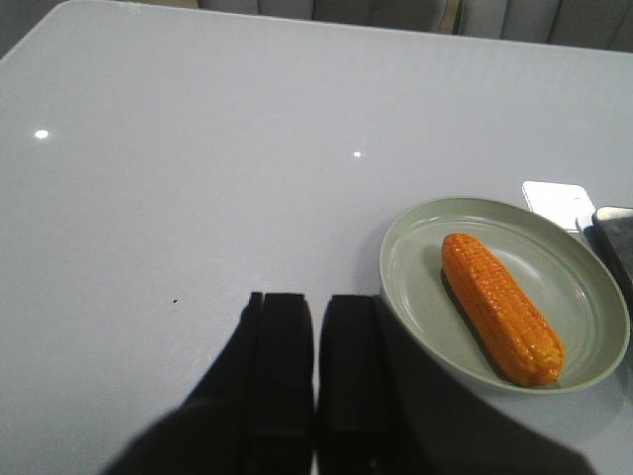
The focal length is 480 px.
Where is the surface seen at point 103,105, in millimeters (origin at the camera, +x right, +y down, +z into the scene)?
(-252, -129, 574)

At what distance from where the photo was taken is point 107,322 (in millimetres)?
369

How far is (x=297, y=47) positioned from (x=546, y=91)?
0.364 m

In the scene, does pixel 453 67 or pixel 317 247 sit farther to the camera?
pixel 453 67

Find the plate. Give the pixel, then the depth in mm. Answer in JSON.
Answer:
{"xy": [415, 287], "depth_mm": 408}

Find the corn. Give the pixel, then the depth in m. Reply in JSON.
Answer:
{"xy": [499, 308], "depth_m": 0.361}

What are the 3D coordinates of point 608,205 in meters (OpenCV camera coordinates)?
(0.310, -0.011, 0.521)

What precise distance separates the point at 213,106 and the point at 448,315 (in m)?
0.375

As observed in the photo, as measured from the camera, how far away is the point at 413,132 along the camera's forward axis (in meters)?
0.591

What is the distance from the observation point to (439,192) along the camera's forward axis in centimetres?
51.2

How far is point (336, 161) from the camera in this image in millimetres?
534

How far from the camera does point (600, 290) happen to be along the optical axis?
408 mm

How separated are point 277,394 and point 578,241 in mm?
425

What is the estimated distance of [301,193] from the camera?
19.35 inches

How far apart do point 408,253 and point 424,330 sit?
75mm

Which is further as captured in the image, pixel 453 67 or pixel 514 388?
pixel 453 67

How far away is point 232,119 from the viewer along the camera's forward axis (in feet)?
1.894

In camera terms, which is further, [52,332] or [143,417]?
[52,332]

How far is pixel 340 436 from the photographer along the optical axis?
7.7cm
